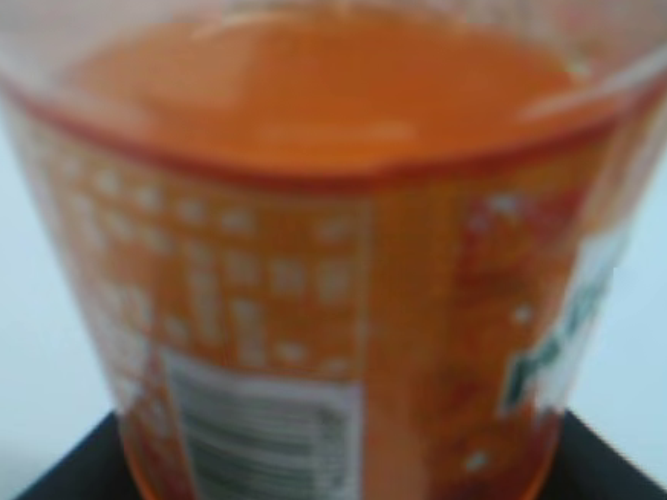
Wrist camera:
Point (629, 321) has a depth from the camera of 24.6 centimeters.
